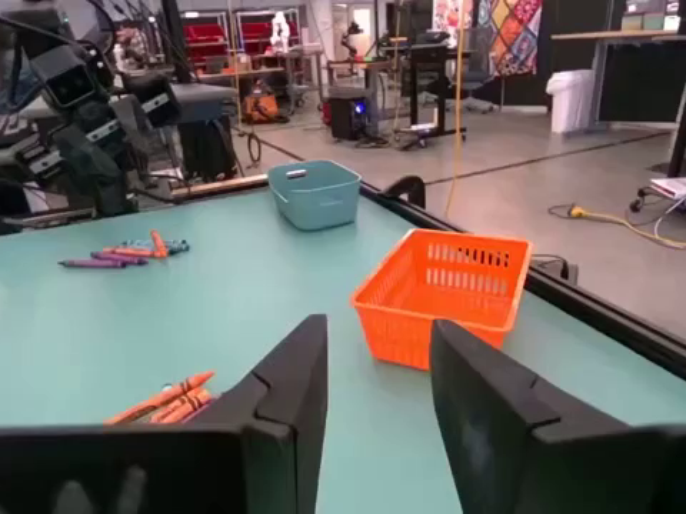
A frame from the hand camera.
Q: Check: point (x=576, y=441) nearer than 90 millimeters to camera? Yes or no?
A: yes
Q: is point (x=588, y=177) closer than 7000 millimeters to the camera
Yes or no?
A: yes
Q: How distant is point (x=200, y=92) from point (x=175, y=403), in millimeters? Leave out the unit.
A: 1008
Q: depth from camera for point (x=175, y=403)
I need it in millimeters. Leave out the unit.
A: 300
Q: Find which of point (x=483, y=79) and point (x=342, y=246) lies farther from the camera.
A: point (x=483, y=79)
Q: Which one is more in the foreground, point (x=137, y=186) or point (x=200, y=92)?
A: point (x=137, y=186)
Q: How far is it from point (x=483, y=79) over to point (x=342, y=246), in millimeters? Leave out the unit.
A: 6230
